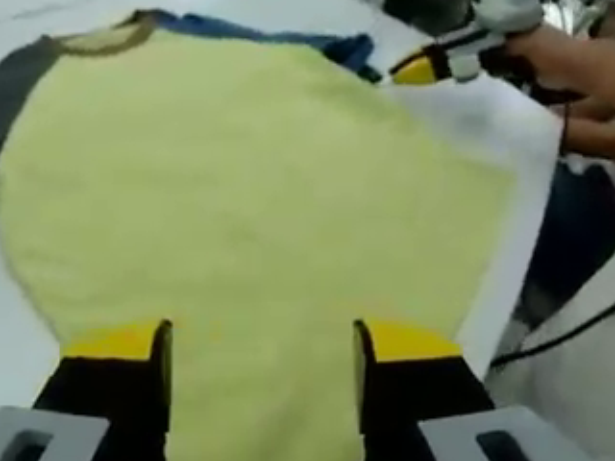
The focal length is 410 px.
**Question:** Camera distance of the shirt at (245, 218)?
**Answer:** Roughly 9.8 inches.

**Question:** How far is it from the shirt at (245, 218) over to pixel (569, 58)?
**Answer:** Roughly 14.5 inches.

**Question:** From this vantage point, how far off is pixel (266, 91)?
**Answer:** Roughly 13.8 inches.

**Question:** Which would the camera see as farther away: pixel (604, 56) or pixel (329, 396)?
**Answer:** Pixel (604, 56).

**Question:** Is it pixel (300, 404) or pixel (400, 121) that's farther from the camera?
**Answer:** Pixel (400, 121).

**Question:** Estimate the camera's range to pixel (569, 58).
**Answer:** Roughly 13.3 inches.

